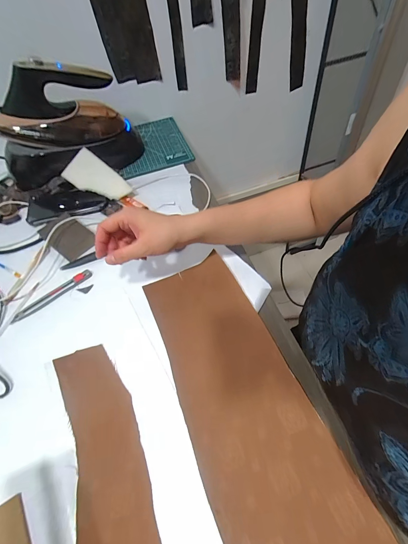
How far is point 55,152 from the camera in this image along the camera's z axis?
0.661 metres

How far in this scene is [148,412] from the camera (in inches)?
13.56

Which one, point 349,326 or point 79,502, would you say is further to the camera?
point 79,502

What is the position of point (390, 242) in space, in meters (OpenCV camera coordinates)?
(0.137, -0.018, 0.189)

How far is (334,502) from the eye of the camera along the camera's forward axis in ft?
0.871

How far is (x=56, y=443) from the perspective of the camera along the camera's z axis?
0.334 m

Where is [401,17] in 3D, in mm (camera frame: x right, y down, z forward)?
(520, -647, 751)

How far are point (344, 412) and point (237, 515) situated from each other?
176 mm

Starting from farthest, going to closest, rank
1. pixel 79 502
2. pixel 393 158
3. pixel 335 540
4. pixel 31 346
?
pixel 31 346
pixel 79 502
pixel 335 540
pixel 393 158

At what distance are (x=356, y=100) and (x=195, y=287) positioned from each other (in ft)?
2.927

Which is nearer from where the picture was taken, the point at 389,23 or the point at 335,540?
the point at 335,540

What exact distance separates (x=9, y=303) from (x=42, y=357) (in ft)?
0.497

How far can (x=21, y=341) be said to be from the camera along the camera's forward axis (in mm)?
432

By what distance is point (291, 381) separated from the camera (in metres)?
0.342

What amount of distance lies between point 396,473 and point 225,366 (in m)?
0.223

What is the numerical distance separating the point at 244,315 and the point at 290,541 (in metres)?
0.279

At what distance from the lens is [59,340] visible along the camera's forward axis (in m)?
0.426

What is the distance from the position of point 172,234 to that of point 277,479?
338 millimetres

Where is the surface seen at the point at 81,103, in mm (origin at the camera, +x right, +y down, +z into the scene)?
(-287, -388, 703)

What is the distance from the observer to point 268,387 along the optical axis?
0.342 meters

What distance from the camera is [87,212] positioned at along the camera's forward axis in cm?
61.7

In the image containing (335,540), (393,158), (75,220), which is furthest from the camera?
(75,220)

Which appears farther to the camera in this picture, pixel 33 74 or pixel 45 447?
pixel 33 74
